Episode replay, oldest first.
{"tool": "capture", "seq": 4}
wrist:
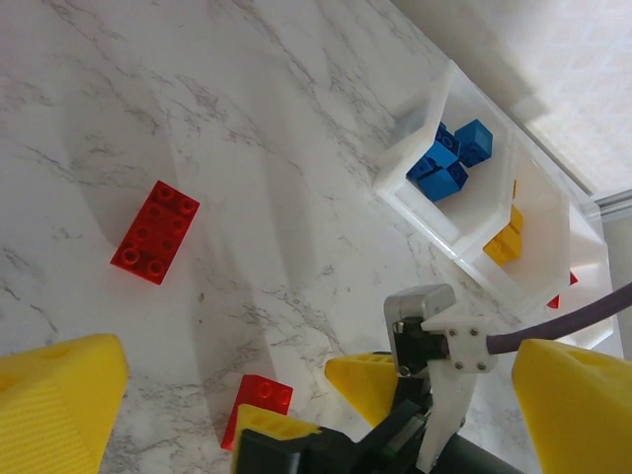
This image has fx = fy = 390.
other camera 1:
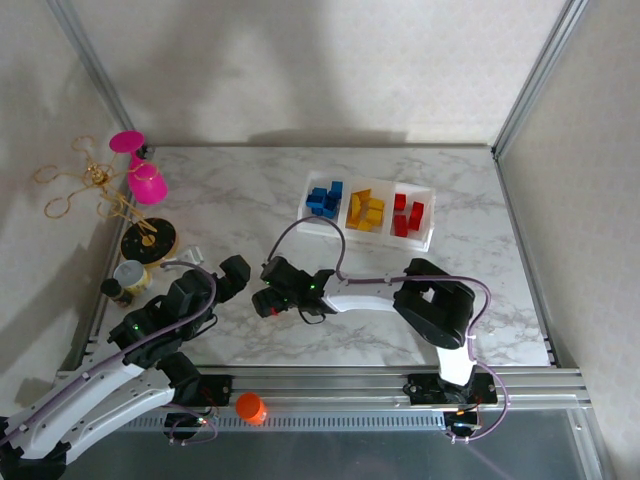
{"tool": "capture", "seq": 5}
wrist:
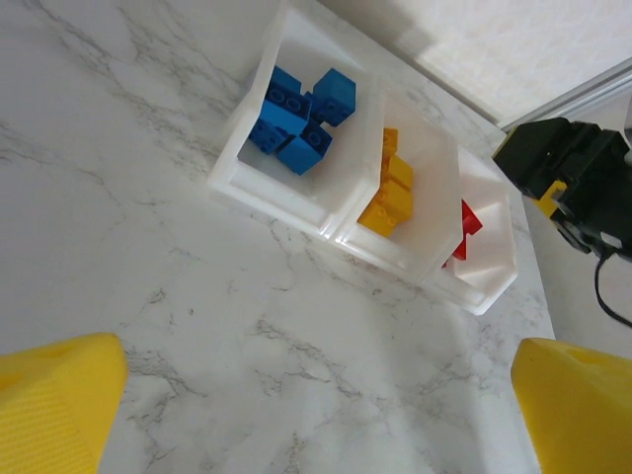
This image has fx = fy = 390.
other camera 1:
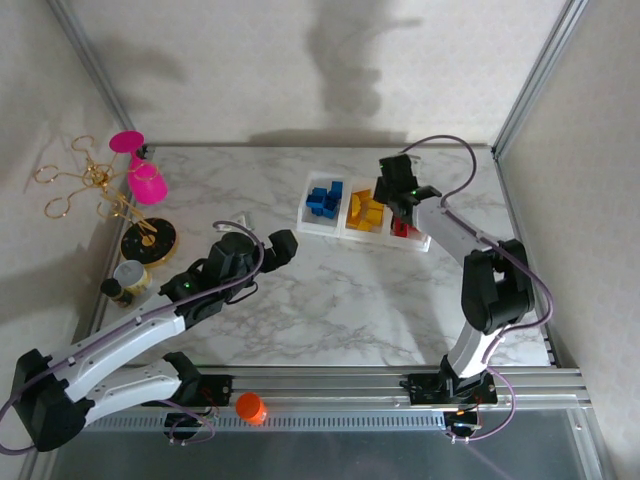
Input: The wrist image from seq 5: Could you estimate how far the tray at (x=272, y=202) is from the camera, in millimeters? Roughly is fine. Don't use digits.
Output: Three hundred seventeen millimetres.
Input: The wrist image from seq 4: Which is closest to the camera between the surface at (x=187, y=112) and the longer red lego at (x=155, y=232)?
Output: The longer red lego at (x=155, y=232).
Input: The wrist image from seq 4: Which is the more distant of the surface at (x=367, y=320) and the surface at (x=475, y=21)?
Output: The surface at (x=475, y=21).
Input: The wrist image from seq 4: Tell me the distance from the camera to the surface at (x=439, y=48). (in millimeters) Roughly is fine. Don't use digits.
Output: Six hundred fifteen millimetres.
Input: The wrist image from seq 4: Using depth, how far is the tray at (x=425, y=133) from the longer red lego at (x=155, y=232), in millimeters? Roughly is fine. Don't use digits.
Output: Two hundred fifty-one millimetres.
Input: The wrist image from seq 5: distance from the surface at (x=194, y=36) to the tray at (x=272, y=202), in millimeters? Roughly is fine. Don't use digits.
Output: One hundred ninety-one millimetres.
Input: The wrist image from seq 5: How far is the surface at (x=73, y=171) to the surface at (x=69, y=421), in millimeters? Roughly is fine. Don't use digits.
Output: Two hundred forty millimetres.
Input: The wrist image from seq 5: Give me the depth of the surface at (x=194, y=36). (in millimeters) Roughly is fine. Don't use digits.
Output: Three hundred sixty-nine millimetres.
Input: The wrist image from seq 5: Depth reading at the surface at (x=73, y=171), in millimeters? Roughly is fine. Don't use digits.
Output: Two hundred sixty-six millimetres.
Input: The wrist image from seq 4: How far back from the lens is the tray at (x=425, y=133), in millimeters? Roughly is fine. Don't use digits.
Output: Three hundred fifty-eight millimetres.
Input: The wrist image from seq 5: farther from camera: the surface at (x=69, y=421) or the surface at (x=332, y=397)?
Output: The surface at (x=332, y=397).
